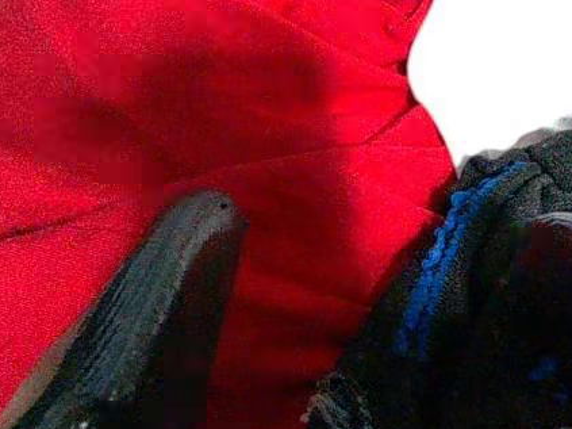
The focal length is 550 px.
**Do you think the surface at (165, 375) or the surface at (544, 184) is closer to the camera?**
The surface at (165, 375)

**Work out whether the surface at (185, 133) or the surface at (333, 405) is the more distant one.**
The surface at (185, 133)

**Depth of the surface at (276, 389) from the viewer? A rough figure will do. Don't use digits.**
Eleven centimetres

**what is distance of the surface at (491, 291) to the camera
A rough figure will do. Don't use digits.**
Ten centimetres

**Tell me how far it is between the surface at (185, 133) and the surface at (333, 405). A rough figure will do. Don't use digits.**
Seven centimetres

**Estimate the distance from the camera to the surface at (372, 244). A rough figure will do. Don't use digits.**
Twelve centimetres

**how far is the surface at (544, 184) from the surface at (372, 244) in real life
A rough figure will do. Don't use digits.**
Four centimetres

